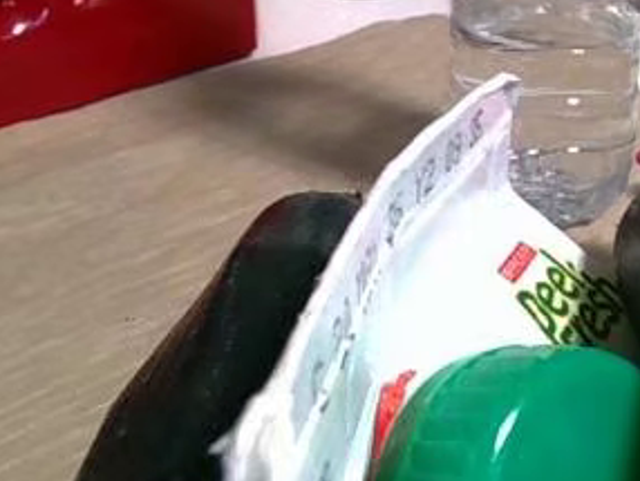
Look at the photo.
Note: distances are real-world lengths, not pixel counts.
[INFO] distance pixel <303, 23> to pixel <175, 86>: 92 millimetres.
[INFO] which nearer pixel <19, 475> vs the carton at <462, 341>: The carton at <462, 341>.
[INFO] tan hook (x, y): No tan hook in this image.
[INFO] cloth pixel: Not in the image.
